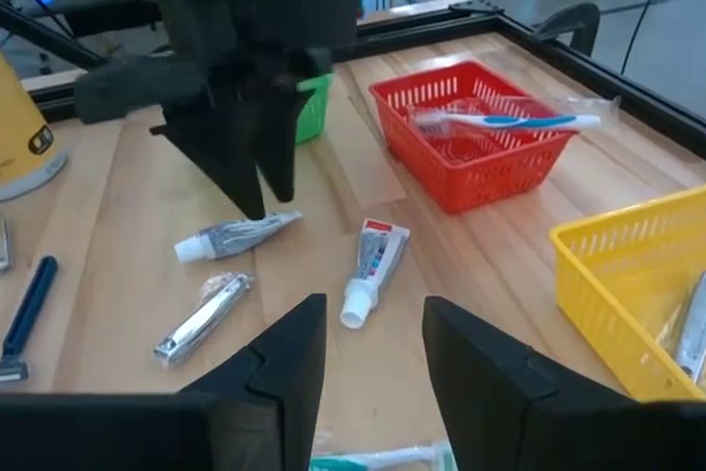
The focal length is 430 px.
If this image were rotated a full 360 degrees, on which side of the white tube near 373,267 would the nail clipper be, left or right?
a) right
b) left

b

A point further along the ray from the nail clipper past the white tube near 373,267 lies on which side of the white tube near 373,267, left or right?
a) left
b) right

b

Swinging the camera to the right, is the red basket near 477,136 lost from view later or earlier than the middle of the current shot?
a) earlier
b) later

b

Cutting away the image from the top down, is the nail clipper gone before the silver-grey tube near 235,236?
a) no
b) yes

a

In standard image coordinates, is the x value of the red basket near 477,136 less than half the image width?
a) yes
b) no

b

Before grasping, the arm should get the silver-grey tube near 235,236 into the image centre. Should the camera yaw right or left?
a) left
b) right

a

